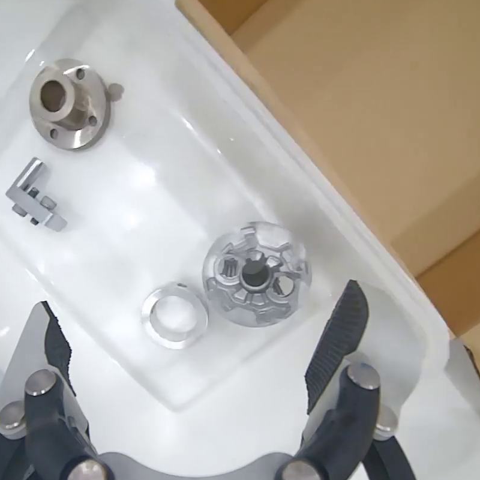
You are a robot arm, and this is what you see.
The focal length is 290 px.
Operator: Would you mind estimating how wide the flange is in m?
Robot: Edge to edge, the flange spans 0.055 meters.
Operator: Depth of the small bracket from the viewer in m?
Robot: Looking through the camera, the small bracket is about 0.213 meters away.
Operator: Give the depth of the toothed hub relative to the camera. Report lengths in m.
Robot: The estimated depth of the toothed hub from the camera is 0.168 meters.
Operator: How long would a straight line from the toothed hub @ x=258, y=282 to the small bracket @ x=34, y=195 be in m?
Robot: The 3D distance between the toothed hub and the small bracket comes to 0.181 meters.
